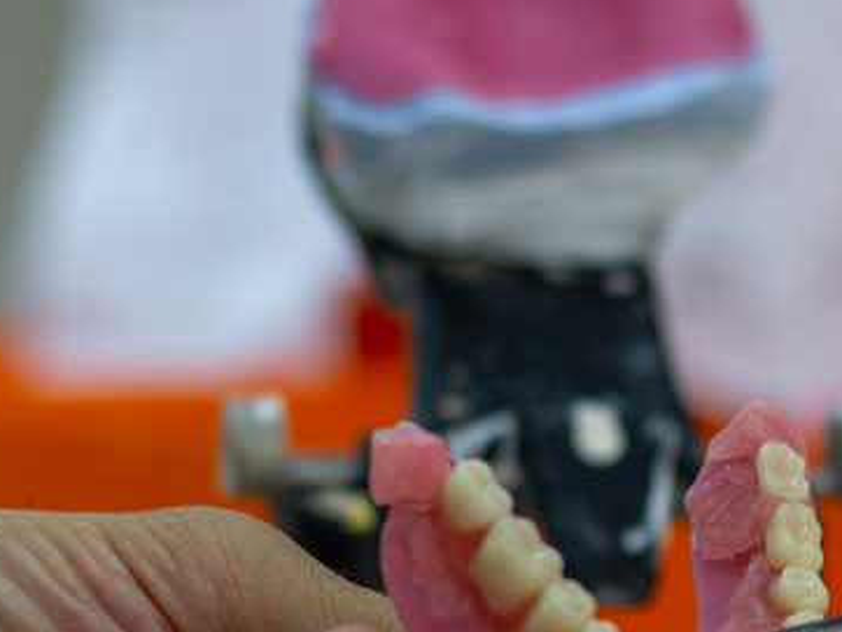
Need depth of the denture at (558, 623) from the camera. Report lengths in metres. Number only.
0.410
